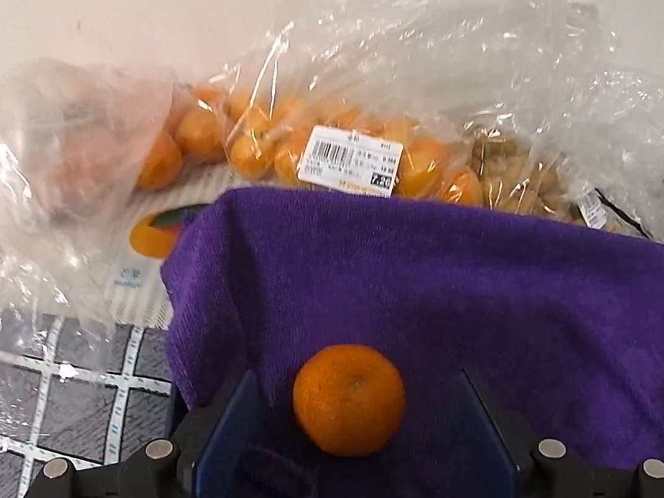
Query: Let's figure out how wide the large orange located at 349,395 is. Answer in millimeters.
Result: 38 mm
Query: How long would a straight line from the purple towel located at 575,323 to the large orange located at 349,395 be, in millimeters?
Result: 148 mm
